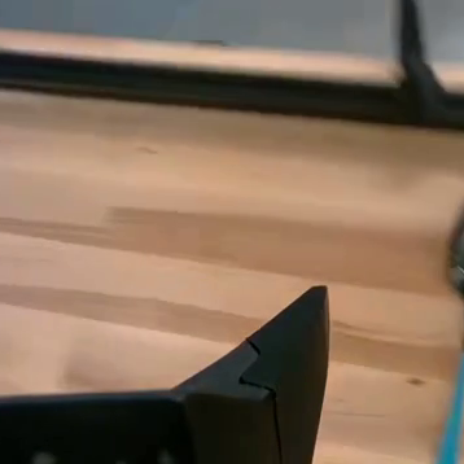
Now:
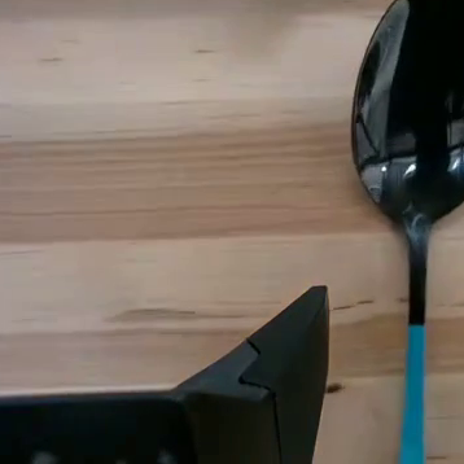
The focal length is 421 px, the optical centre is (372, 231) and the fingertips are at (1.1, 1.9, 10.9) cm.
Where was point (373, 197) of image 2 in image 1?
[456, 282]
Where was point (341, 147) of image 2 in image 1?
[439, 249]
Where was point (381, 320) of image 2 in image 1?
[447, 348]
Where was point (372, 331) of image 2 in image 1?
[440, 353]
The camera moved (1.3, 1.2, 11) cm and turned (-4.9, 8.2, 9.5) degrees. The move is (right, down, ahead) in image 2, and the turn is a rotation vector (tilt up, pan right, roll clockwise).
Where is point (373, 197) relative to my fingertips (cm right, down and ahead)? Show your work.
In image 1: (456, 282)
Lens distortion: small
Corrected for the turn = (456, 282) rotated by (4.9, -8.2, -9.5) degrees = (399, 236)
Disparity in y = 236 - 197 = 39 px
Pixels from centre = 236 - 231 = 5 px
Depth = (focal length · move down - pixels from centre · move ahead) / disparity = (421 · 1.2 - 5 · 11) / 39 = (505.2 - 55) / 39 = 450.2 / 39 = 11.5 cm
Right of the camera = (x - centre x) · depth / focal length = (373 - 372) · 11.5 / 421 = 0.0 cm
Down from the camera = (y - centre y) · depth / focal length = (197 - 231) · 11.5 / 421 = -0.9 cm
Offset = (right, down, depth) - fingertips = (0.0, -0.9, 11.5) - (1.1, 1.9, 10.9) = (-1.1, -2.8, 0.6) cm
Would closing now pinch that exact spot? no
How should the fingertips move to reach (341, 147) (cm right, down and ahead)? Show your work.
In image 1: (439, 249)
Lens distortion: small
Corrected for the turn = (439, 249) rotated by (4.9, -8.2, -9.5) degrees = (378, 207)
Disparity in y = 207 - 147 = 60 px
Pixels from centre = 207 - 231 = -24 px
Depth = (focal length · move down - pixels from centre · move ahead) / disparity = (421 · 1.2 - (-24) · 11) / 60 = (505.2 - (-264)) / 60 = 769.2 / 60 = 12.8 cm
Right of the camera = (x - centre x) · depth / focal length = (341 - 372) · 12.8 / 421 = -0.9 cm
Down from the camera = (y - centre y) · depth / focal length = (147 - 231) · 12.8 / 421 = -2.6 cm
Offset = (right, down, depth) - fingertips = (-0.9, -2.6, 12.8) - (1.1, 1.9, 10.9) = (-2.0, -4.5, 1.9) cm
Would closing now pinch that exact spot? no
